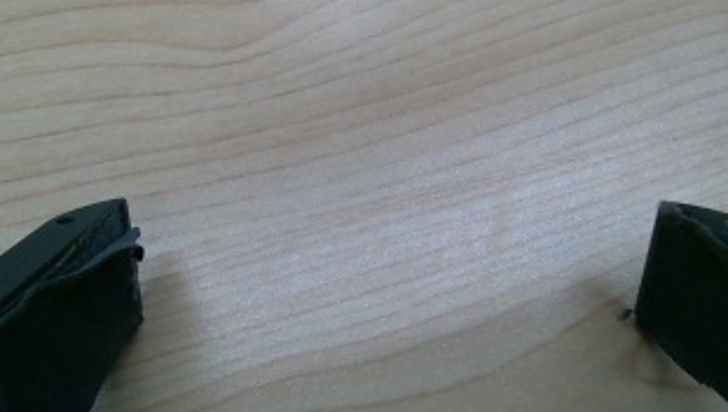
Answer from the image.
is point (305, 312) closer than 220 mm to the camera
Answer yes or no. yes
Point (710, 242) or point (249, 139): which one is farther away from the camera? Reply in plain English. Point (249, 139) is the farther one.
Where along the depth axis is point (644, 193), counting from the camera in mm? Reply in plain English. About 147 mm from the camera.
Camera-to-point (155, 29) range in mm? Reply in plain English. The depth is 162 mm.
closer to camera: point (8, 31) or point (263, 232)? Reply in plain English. Point (263, 232) is nearer.
